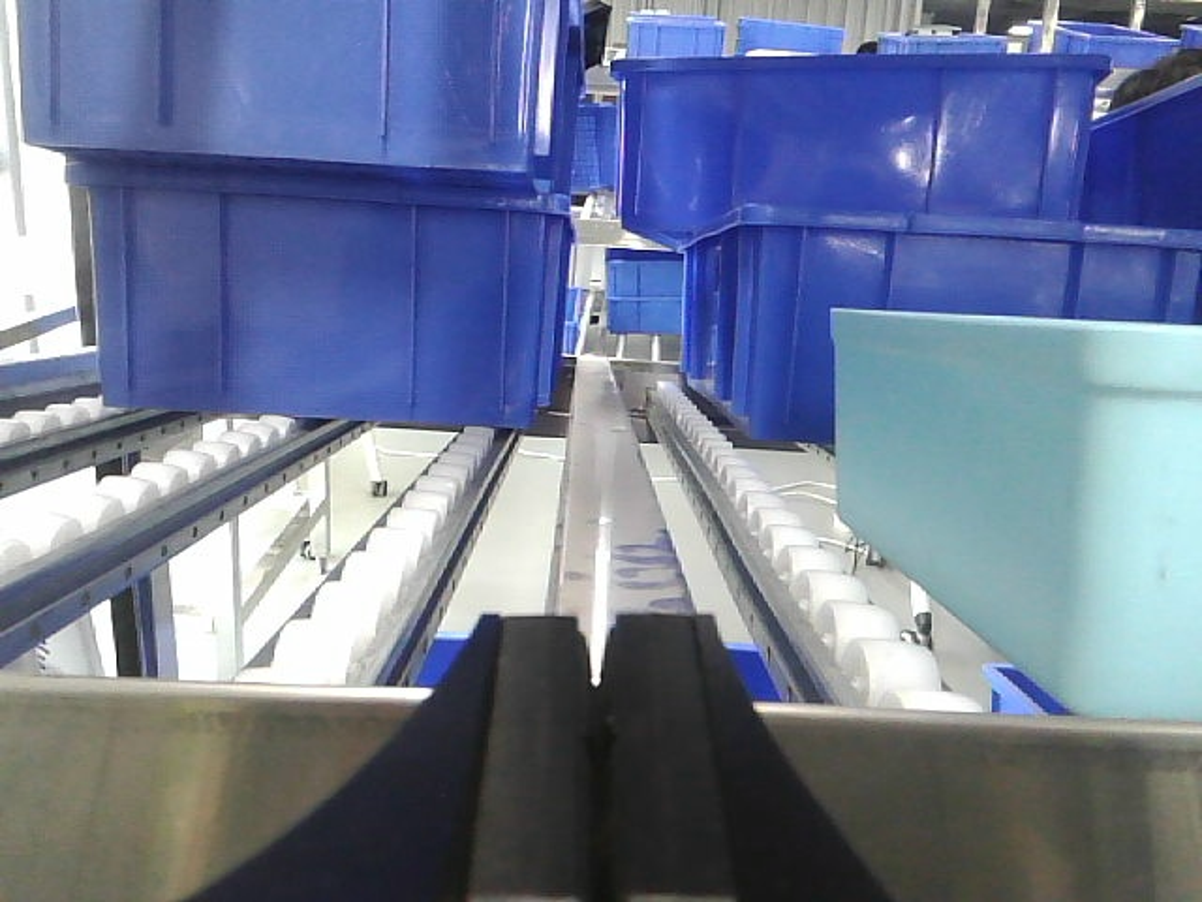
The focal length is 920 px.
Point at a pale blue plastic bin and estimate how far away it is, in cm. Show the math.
Location: (1020, 470)
Edge pixels: (1017, 318), (1017, 666)
Apparent size = 666 - 318 = 348 px
Real size ≈ 10.8 cm
Depth = focal length · real size / apparent size = 920 · 10.8 / 348 = 28.6 cm
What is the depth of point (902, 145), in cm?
82.2
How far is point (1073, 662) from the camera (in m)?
0.259
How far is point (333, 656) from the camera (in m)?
0.302
